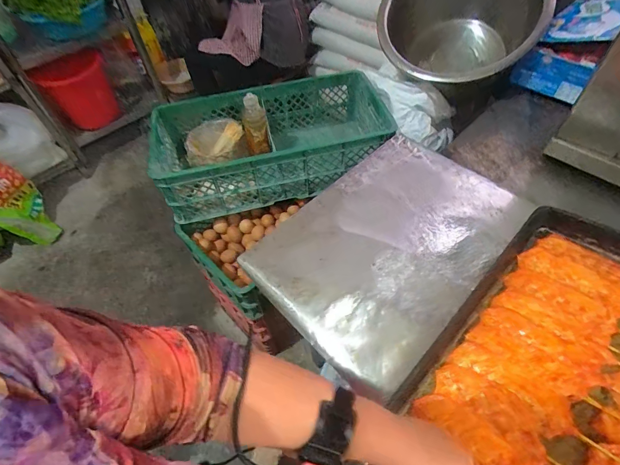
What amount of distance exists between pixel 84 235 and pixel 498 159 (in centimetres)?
168.4

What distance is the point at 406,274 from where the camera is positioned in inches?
26.08

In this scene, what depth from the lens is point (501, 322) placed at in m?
0.578

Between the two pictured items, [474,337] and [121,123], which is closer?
[474,337]

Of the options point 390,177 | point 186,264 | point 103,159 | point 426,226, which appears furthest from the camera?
point 103,159

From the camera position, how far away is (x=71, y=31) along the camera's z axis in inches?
57.97

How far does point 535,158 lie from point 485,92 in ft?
1.055

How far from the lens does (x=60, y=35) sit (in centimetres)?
150.5

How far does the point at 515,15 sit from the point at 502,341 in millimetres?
975

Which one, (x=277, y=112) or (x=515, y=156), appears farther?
(x=277, y=112)

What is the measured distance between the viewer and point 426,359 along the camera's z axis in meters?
0.530

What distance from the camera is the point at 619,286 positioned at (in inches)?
22.36

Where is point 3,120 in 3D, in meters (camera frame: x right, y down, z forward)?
(-1.294, -0.473, 1.471)

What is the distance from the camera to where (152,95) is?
2061 mm

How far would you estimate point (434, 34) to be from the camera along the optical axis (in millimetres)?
1292

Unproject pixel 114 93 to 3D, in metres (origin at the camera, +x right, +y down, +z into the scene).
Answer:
(-1.058, -0.754, 1.887)

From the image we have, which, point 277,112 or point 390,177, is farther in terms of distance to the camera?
point 277,112

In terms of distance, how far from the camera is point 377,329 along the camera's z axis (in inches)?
23.53

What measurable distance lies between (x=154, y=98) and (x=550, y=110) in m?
1.992

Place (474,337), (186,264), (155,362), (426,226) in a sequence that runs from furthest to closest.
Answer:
(186,264) → (426,226) → (474,337) → (155,362)

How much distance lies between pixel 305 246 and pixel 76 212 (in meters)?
1.540

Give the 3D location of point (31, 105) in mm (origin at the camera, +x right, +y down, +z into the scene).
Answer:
(-1219, -557, 1526)

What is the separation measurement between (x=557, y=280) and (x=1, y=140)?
202.3cm
